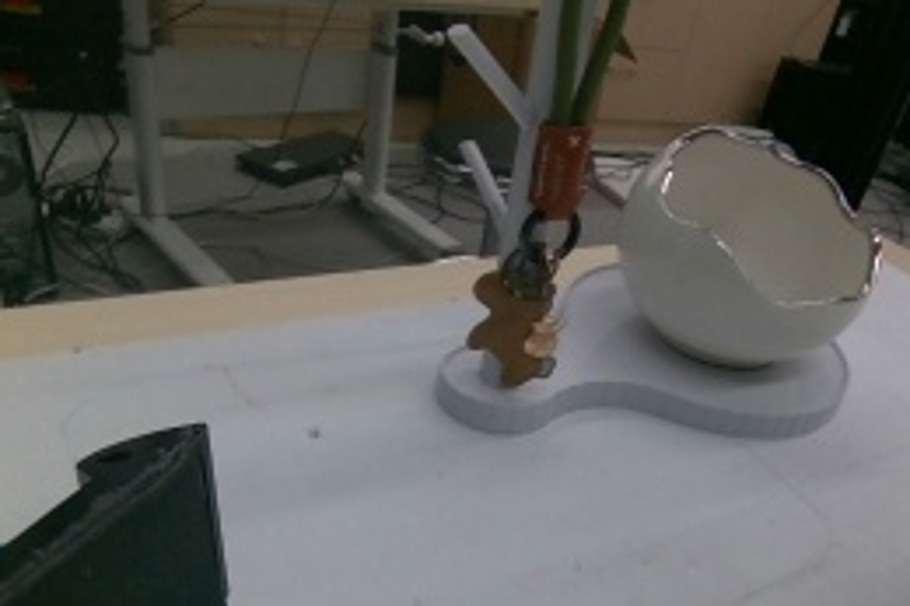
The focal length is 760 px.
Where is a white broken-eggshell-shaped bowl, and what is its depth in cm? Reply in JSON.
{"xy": [757, 250], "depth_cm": 44.5}
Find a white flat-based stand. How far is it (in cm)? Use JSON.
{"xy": [642, 394], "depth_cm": 38.2}
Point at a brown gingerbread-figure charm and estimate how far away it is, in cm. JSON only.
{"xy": [516, 327], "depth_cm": 33.5}
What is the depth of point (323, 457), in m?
0.319
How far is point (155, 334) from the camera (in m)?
0.400
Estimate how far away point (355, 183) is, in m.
2.115
